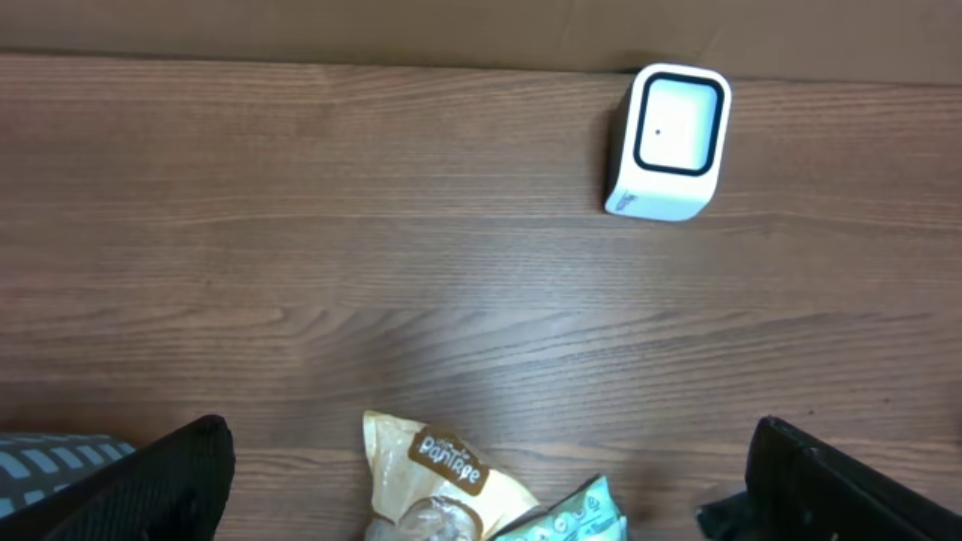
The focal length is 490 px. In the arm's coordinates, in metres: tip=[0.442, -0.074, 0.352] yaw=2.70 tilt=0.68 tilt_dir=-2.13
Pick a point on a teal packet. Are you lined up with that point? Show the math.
Teal packet: pixel (586, 519)
Where the gripper would land, going straight down: (446, 395)
Gap right in the image ≈ 0.118 m
Gap up in the image ≈ -0.099 m
Image right, in the arm's axes = (cos(yaw), sin(yaw)) = (cos(2.70), sin(2.70)) = (-0.904, 0.427)
Image up, in the arm's axes = (-sin(yaw), cos(yaw)) = (-0.427, -0.904)
Move = gap right × image right + gap up × image up = 0.118 × (-0.904, 0.427) + (-0.099) × (-0.427, -0.904) = (-0.064, 0.140) m
Target = tip + move = (0.442, -0.074) + (-0.064, 0.140) = (0.378, 0.066) m
Distance to move = √((-0.064)² + 0.140²) = 0.154 m
Lined up (within 0.02 m)? 0.154 ≥ 0.02, so no
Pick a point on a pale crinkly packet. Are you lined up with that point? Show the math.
Pale crinkly packet: pixel (445, 498)
Where the gripper would land, going straight down: (446, 395)
Gap right in the image ≈ 0.000 m
Gap up in the image ≈ -0.077 m
Image right, in the arm's axes = (cos(yaw), sin(yaw)) = (cos(2.70), sin(2.70)) = (-0.904, 0.427)
Image up, in the arm's axes = (-sin(yaw), cos(yaw)) = (-0.427, -0.904)
Move = gap right × image right + gap up × image up = 0.000 × (-0.904, 0.427) + (-0.077) × (-0.427, -0.904) = (0.033, 0.070) m
Target = tip + move = (0.442, -0.074) + (0.033, 0.070) = (0.475, -0.004) m
Distance to move = √(0.033² + 0.070²) = 0.077 m
Lined up (within 0.02 m)? 0.077 ≥ 0.02, so no
